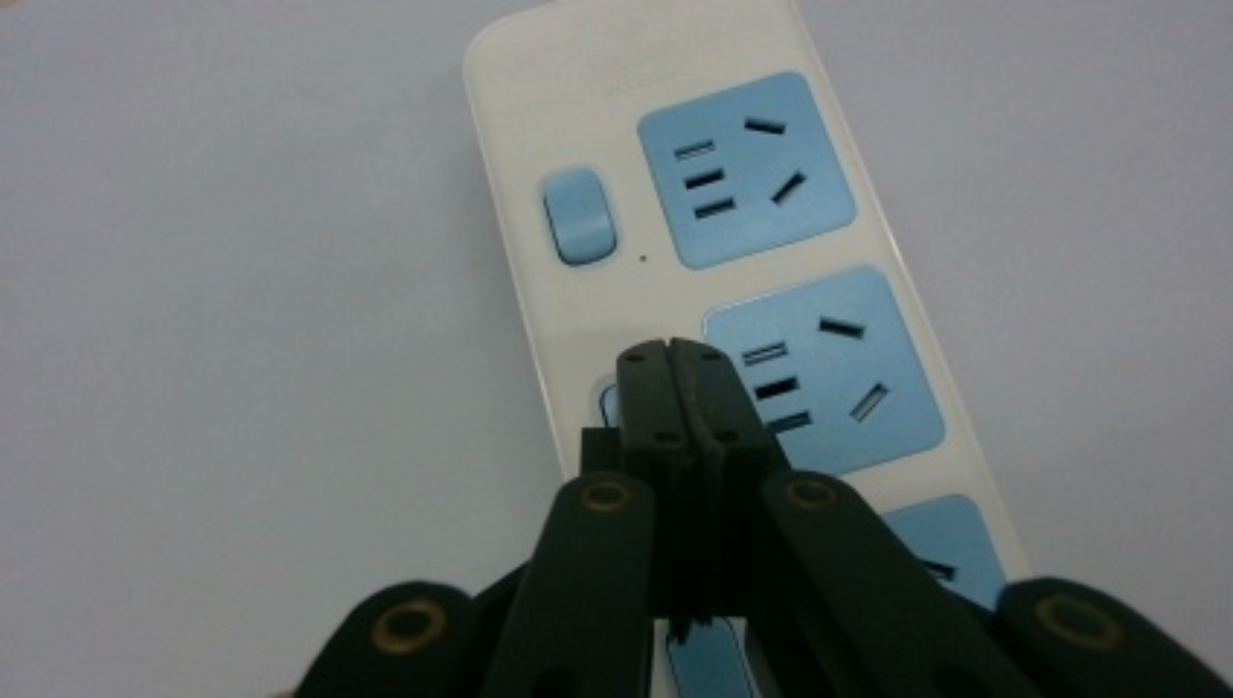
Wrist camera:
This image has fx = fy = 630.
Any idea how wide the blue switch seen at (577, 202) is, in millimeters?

11mm.

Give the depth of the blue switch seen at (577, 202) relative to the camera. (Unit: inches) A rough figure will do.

5in.

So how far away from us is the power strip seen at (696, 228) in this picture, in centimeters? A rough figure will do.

12cm.

